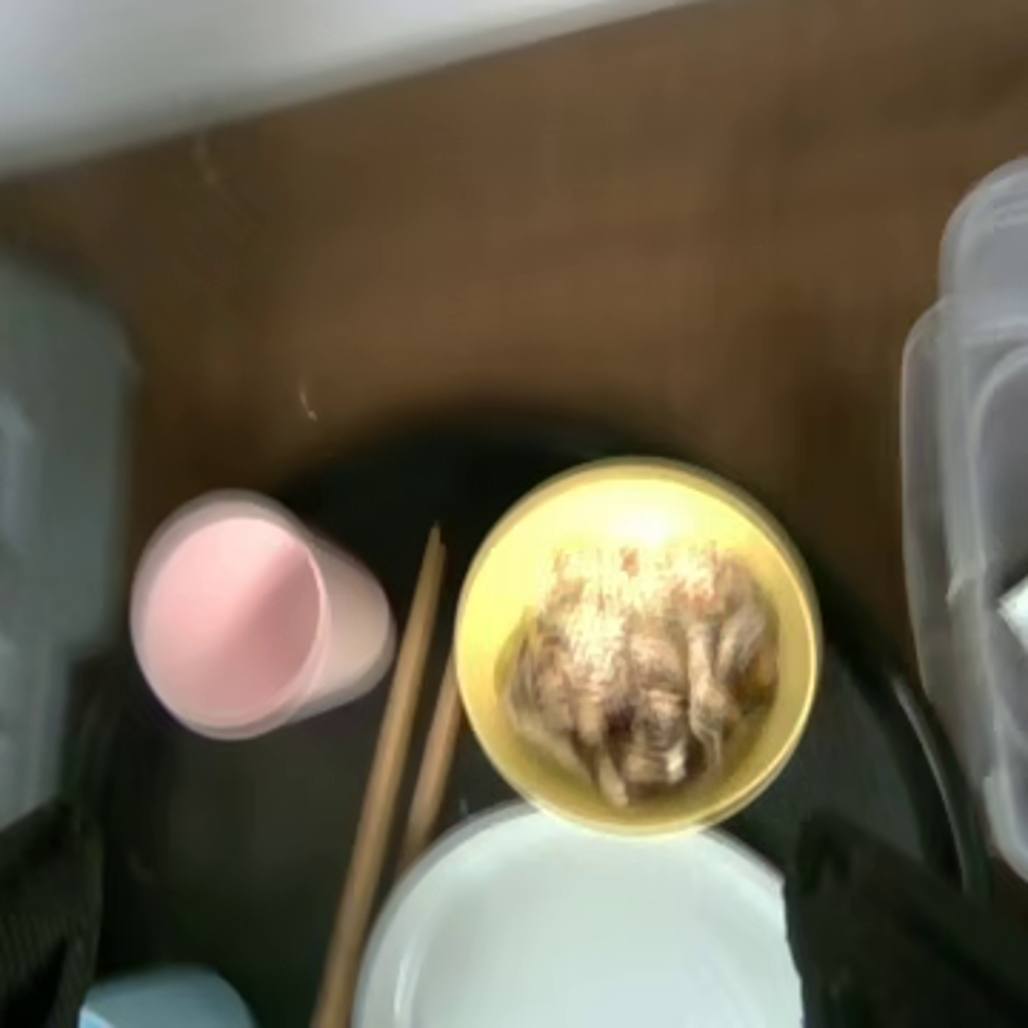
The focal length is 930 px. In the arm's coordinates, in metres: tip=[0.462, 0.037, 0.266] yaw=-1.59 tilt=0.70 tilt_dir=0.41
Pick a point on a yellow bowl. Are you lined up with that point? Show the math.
Yellow bowl: at (638, 501)
Where the gripper would land if lowered vertically: (673, 743)
Offset right in the image ≈ -0.010 m
Offset up in the image ≈ 0.086 m
Image right, in the arm's axes = (cos(yaw), sin(yaw)) = (cos(-1.59), sin(-1.59)) = (-0.019, -1.000)
Image up, in the arm's axes = (-sin(yaw), cos(yaw)) = (1.000, -0.019)
Move = offset right × image right + offset up × image up = -0.010 × (-0.019, -1.000) + 0.086 × (1.000, -0.019) = (0.086, 0.008) m
Target = tip + move = (0.462, 0.037) + (0.086, 0.008) = (0.548, 0.045) m
Distance to move = √(0.086² + 0.008²) = 0.086 m
Lined up (within 0.02 m)? 0.086 ≥ 0.02, so no
